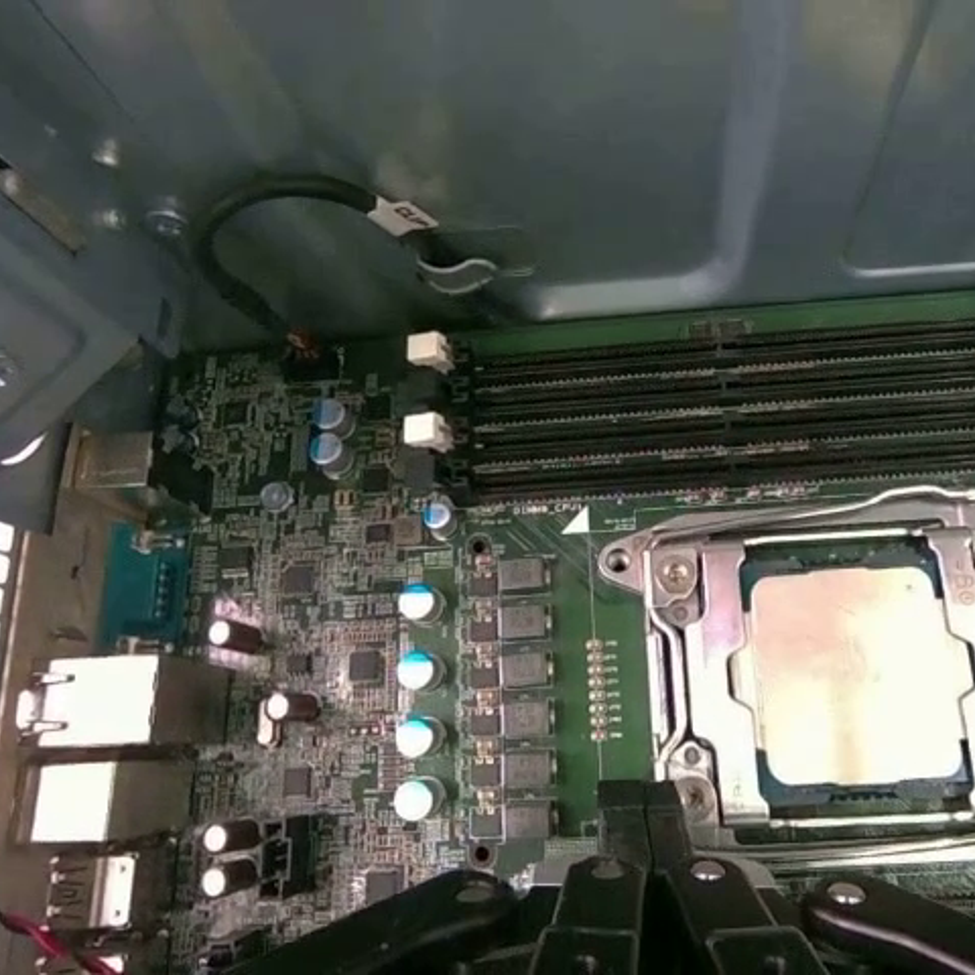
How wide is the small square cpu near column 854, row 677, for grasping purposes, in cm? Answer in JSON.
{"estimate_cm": 4.9}

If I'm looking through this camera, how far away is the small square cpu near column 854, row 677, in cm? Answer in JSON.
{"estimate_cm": 16.5}

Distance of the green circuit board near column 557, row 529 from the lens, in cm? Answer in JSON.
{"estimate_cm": 18.7}

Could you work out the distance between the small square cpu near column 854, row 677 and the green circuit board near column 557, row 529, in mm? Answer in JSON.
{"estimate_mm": 72}

